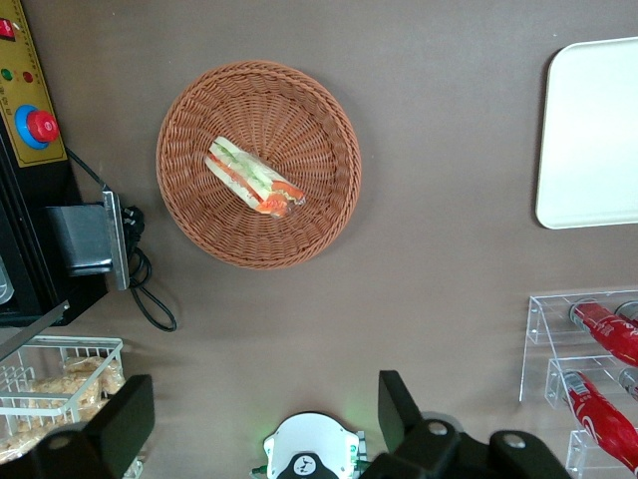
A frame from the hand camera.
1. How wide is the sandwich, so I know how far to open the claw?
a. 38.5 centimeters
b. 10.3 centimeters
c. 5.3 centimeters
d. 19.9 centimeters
c.
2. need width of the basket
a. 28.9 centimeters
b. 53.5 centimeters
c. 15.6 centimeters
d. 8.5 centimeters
a.
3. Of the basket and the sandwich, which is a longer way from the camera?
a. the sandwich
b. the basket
b.
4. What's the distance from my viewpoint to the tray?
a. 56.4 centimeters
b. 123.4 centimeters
a.
